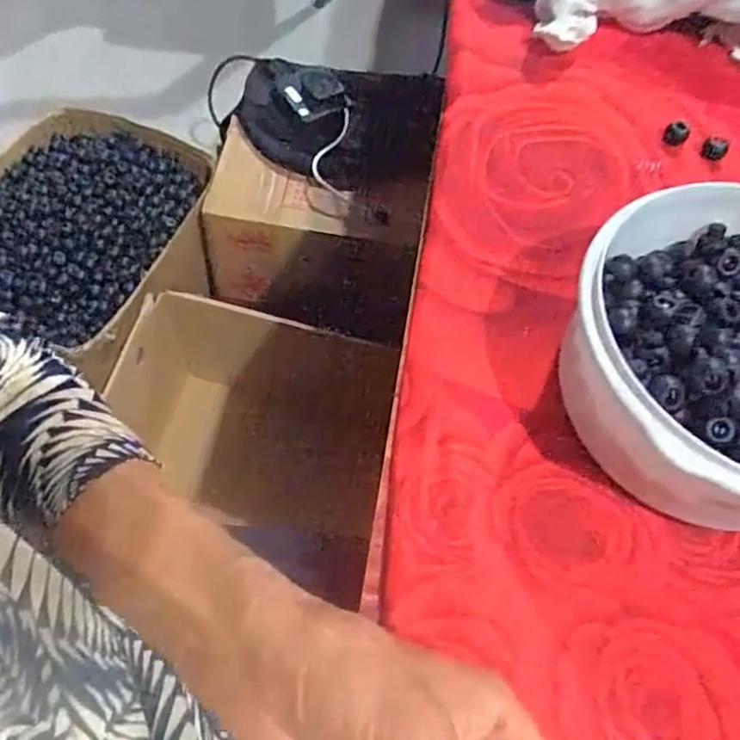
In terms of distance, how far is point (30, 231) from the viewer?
74.0cm

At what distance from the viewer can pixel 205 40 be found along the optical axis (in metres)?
1.376

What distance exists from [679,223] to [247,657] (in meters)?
0.282

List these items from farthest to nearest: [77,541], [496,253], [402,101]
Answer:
[402,101]
[496,253]
[77,541]

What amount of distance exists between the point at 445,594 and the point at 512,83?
1.128 feet

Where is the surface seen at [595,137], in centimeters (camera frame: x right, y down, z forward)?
(14.5, -15.0, 43.2)

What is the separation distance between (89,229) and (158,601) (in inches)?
23.40

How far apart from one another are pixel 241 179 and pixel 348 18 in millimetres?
925

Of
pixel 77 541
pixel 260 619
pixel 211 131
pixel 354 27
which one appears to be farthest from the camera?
pixel 354 27

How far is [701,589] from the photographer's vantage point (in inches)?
11.94

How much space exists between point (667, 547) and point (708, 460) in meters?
0.074

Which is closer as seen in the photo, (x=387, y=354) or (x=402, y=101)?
(x=387, y=354)

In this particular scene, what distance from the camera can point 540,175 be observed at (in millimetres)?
410

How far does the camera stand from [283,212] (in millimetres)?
772

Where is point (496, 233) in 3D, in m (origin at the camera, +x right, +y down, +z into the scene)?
(0.074, -0.079, 0.391)

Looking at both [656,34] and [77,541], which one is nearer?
[77,541]

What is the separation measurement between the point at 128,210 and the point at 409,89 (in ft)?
1.159

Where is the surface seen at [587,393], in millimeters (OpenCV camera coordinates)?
(98, 11, 303)

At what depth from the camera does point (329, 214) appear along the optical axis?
0.767 metres

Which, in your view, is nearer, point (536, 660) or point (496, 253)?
point (536, 660)

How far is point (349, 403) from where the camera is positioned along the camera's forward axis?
2.435ft

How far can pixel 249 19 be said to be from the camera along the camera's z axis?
53.77 inches

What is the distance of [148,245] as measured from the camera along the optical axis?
75.4 centimetres
